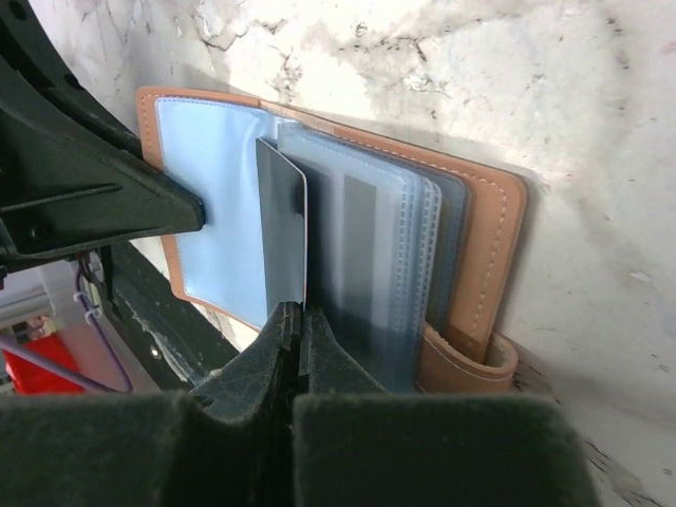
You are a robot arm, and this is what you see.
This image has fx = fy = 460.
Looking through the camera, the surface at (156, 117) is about 17.7 cm away.
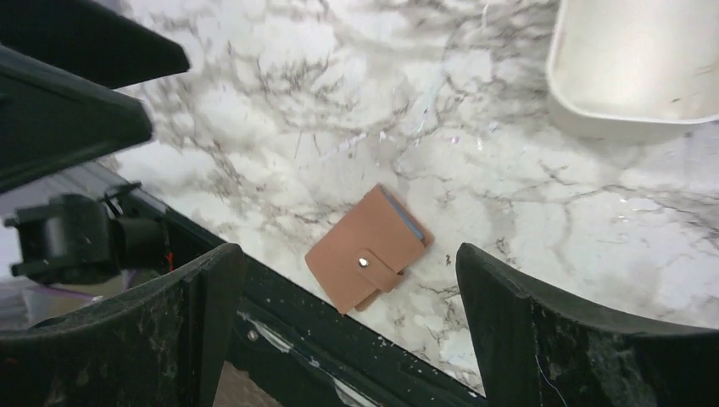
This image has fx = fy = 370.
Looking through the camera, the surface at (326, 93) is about 38.0 cm away.
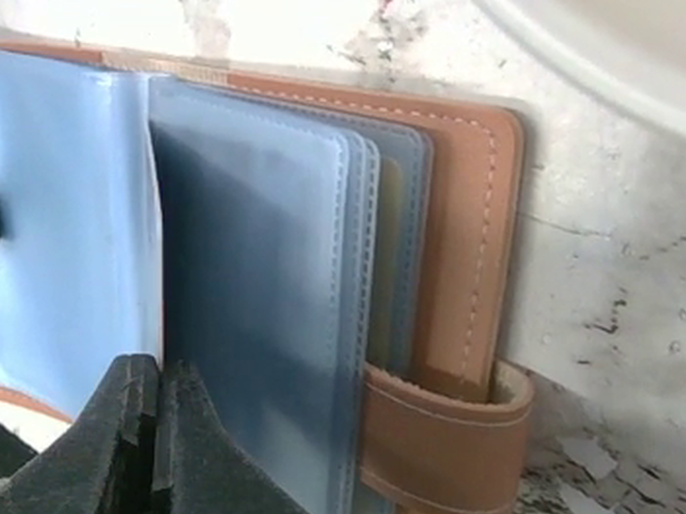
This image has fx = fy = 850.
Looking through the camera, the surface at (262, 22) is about 16.0 cm away.
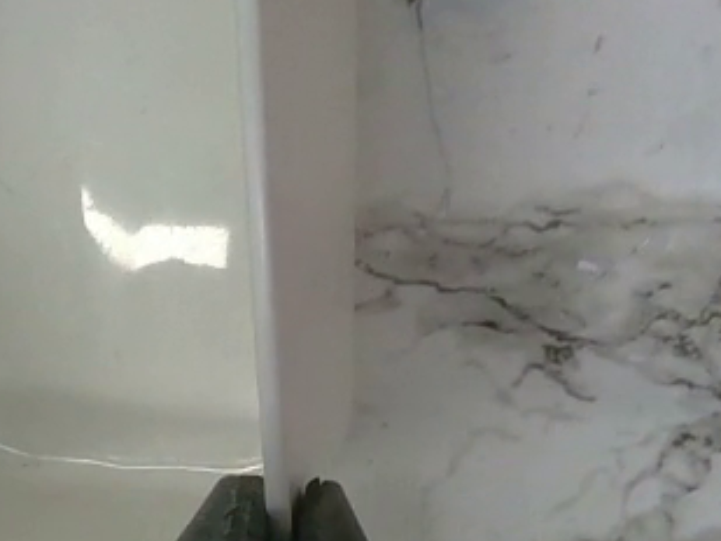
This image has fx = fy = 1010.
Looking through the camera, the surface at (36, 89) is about 19.0 cm away.
